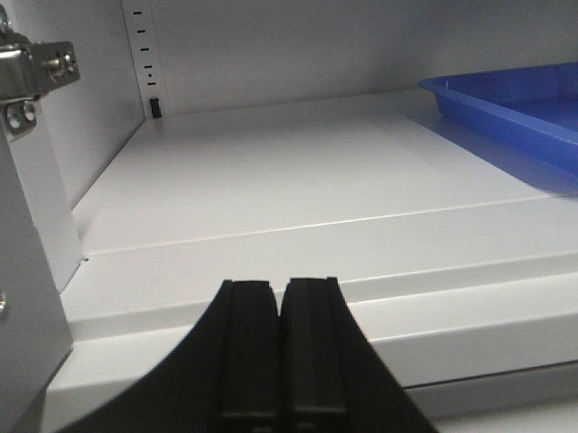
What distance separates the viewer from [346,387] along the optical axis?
7.4 centimetres

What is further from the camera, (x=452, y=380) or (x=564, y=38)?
(x=564, y=38)

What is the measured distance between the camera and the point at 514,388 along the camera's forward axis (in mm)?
194

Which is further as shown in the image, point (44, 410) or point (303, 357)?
point (44, 410)

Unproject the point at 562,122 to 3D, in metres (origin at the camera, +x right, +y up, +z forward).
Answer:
(0.255, 0.066, 0.404)

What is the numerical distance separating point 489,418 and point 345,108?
383mm

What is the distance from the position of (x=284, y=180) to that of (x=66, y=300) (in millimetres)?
167

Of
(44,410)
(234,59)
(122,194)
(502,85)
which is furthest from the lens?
(234,59)

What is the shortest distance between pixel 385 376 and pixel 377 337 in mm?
96

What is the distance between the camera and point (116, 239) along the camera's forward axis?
10.08 inches

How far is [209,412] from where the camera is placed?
0.066m

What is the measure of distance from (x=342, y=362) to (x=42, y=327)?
0.127 m

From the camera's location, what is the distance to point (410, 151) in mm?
355

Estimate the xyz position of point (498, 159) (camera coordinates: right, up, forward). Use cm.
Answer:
(15.7, 2.6, 32.1)

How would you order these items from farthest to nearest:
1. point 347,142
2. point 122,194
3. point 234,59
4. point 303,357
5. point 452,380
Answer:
1. point 234,59
2. point 347,142
3. point 122,194
4. point 452,380
5. point 303,357

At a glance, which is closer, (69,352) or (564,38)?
(69,352)

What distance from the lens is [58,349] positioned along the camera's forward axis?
169 mm

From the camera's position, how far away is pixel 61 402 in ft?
0.535

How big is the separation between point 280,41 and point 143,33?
164 mm

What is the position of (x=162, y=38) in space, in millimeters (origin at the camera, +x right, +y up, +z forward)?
(-140, 188, 537)

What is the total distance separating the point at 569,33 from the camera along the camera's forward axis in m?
0.590

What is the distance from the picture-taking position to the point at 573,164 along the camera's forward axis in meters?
0.271

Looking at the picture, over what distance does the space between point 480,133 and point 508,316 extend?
24.3cm
